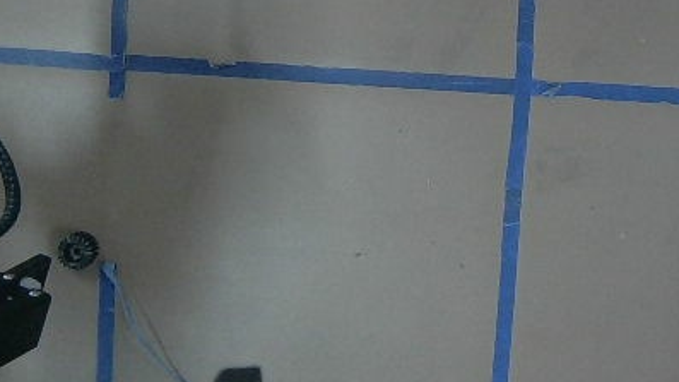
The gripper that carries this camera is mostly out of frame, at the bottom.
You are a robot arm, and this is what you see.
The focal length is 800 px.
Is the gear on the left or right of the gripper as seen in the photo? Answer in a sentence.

From the hand's current position, the gear is to the left.

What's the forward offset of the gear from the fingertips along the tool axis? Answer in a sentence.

Measured along the approach axis, the fingertips are short of the gear by 32.0 cm.

